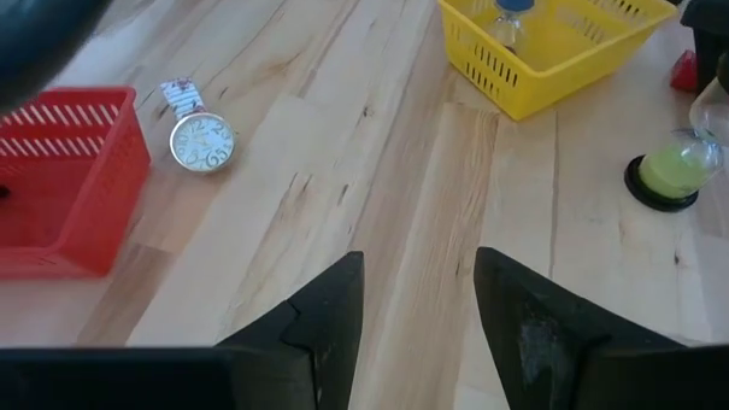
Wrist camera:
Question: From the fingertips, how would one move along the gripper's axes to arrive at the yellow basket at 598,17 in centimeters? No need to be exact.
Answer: 17cm right, 9cm up, 27cm forward

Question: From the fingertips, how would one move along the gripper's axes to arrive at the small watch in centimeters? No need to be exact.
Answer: 13cm left, 0cm up, 16cm forward

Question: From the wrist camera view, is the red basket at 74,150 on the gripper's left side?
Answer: yep

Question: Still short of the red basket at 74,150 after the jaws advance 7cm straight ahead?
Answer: yep

